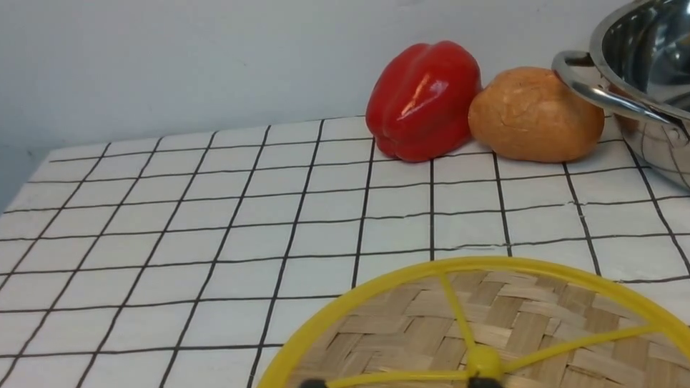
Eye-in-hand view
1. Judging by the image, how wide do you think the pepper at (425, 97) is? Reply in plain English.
Around 7.0 cm, I'd say.
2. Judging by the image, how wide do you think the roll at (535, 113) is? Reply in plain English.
Around 6.0 cm, I'd say.
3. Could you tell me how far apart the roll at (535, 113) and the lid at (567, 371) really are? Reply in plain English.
It comes to 20.4 cm.
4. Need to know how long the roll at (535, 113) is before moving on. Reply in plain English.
It measures roughly 9.0 cm.
